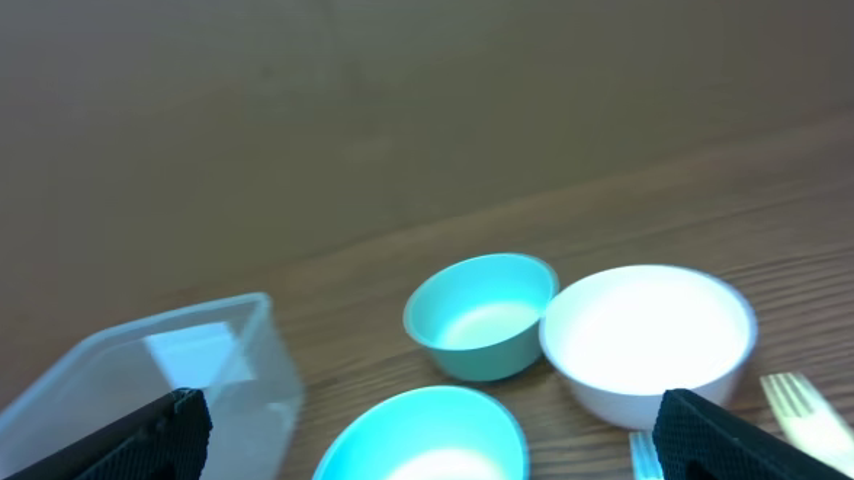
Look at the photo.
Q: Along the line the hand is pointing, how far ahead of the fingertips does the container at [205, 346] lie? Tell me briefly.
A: Around 253 mm forward.
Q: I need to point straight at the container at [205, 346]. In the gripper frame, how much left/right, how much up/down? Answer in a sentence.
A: Go 189 mm left and 174 mm down.
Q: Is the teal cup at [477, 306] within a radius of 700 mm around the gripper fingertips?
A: Yep
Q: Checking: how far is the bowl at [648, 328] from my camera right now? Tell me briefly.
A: About 324 mm from the camera.
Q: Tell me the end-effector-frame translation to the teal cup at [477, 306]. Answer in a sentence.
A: Move the gripper 45 mm right, 158 mm down and 295 mm forward.
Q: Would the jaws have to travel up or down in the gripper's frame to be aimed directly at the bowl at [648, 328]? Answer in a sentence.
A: In the gripper's own frame, the vertical direction toward the bowl at [648, 328] is down.
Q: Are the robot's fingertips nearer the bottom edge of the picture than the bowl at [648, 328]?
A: Yep.
